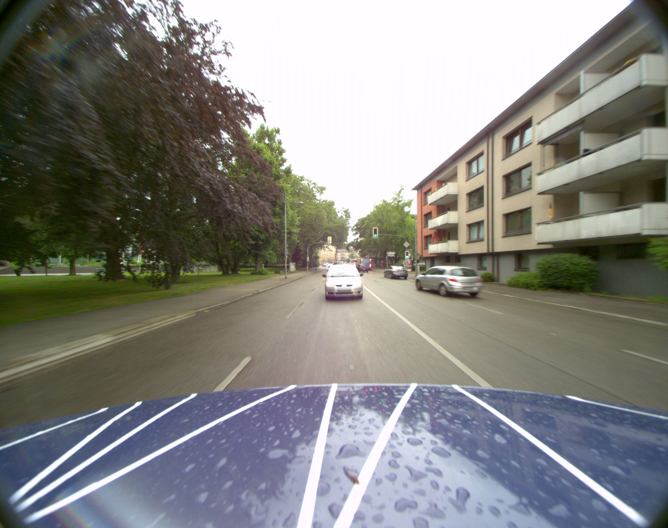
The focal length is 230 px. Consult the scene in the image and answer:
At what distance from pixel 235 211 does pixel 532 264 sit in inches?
688

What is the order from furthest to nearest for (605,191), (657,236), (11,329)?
(605,191), (657,236), (11,329)

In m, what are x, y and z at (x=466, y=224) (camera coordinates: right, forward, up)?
(11.80, 21.07, 3.73)

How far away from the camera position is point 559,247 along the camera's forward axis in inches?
501

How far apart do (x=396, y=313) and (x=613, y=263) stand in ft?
36.7

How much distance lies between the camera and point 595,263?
11.4 metres

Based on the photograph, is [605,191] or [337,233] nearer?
[605,191]

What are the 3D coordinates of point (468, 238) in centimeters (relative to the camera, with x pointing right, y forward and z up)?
(1194, 2097, 253)

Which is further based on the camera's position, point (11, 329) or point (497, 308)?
point (497, 308)

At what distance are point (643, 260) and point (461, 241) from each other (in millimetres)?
12480

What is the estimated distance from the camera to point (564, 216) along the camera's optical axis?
12968mm

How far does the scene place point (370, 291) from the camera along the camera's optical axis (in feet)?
44.2

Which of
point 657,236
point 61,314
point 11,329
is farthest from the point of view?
point 657,236

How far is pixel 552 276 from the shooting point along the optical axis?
11.9m

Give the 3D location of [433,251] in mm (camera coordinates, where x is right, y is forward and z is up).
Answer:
(10636, 25546, 1618)

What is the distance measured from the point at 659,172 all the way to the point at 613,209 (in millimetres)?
1803

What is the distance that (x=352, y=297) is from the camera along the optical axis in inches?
406

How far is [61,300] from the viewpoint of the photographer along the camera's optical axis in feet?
32.2

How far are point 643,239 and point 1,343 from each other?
1830cm

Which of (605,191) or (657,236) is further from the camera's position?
(605,191)

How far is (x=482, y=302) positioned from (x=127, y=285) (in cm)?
2212

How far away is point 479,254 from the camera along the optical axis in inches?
787

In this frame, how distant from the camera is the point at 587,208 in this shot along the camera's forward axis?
10790mm
